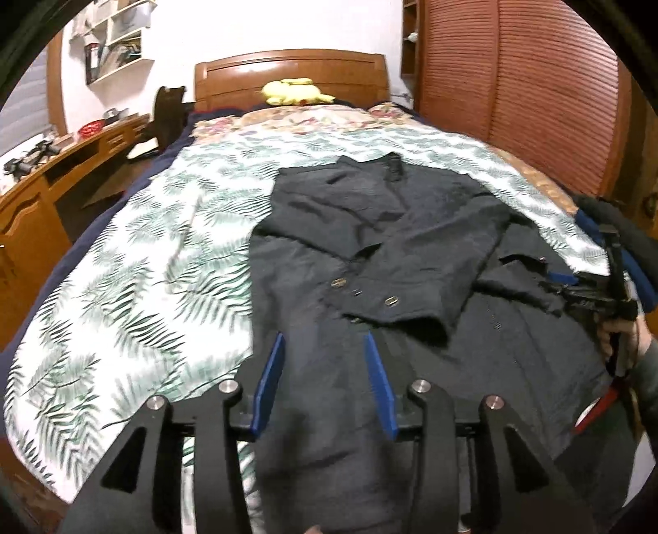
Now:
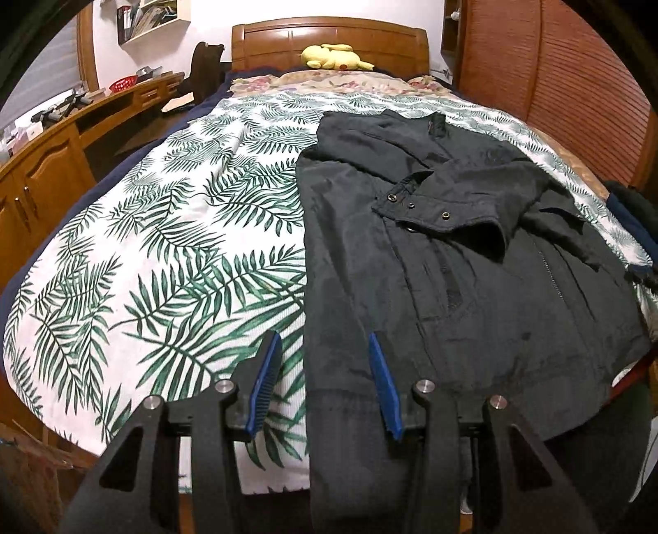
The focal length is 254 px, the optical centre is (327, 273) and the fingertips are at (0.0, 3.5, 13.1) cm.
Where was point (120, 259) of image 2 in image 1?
[97, 355]
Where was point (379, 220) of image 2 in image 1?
[325, 311]
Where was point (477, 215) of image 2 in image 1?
[419, 305]
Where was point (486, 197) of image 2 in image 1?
[433, 275]
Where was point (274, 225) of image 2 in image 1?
[228, 320]
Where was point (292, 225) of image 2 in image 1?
[244, 320]
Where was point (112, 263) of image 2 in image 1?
[90, 357]
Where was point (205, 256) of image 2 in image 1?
[170, 360]
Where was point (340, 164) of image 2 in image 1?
[289, 243]
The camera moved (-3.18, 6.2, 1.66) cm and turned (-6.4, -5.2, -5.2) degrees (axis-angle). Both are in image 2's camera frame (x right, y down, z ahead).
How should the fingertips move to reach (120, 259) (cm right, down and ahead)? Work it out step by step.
Match in image 1: (97, 355)
Lens distortion: too large to triangulate
Depth by eye ≈ 19.9 cm
Right of the camera ≈ -21.6 cm
Down from the camera ≈ -1.5 cm
Offset = (right, down, depth) - fingertips = (-21.6, -1.5, 19.9) - (0.0, 3.5, 13.1) = (-21.6, -5.0, 6.8) cm
Would the fingertips close on that exact spot? no
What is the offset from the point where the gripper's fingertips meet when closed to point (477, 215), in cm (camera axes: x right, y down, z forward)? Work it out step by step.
Match in image 1: (419, 305)
Lens distortion: too large to triangulate
Depth by eye ≈ 18.5 cm
Right of the camera ≈ 12.8 cm
Down from the camera ≈ -5.0 cm
Offset = (right, down, depth) - fingertips = (12.8, -5.0, 18.5) - (0.0, 3.5, 13.1) = (12.8, -8.5, 5.4) cm
Would the fingertips close on that exact spot? no
